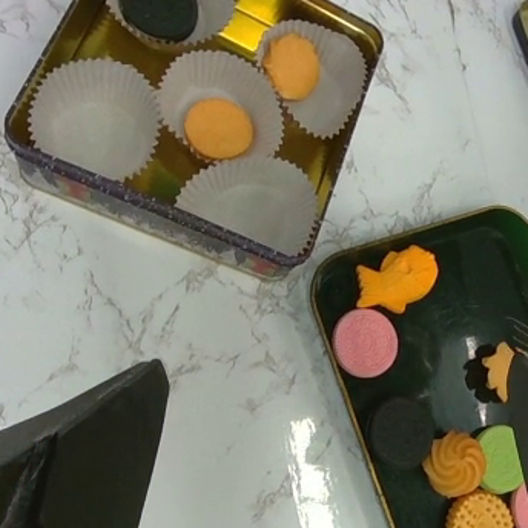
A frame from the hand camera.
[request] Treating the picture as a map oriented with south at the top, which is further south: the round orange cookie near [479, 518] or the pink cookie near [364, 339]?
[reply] The pink cookie
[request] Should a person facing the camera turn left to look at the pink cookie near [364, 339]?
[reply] Yes
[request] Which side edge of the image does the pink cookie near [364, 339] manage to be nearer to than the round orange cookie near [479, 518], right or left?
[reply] Left
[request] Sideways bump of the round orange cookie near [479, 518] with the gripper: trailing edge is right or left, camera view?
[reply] Left
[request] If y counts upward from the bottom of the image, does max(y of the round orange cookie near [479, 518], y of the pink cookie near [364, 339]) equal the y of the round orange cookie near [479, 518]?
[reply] No
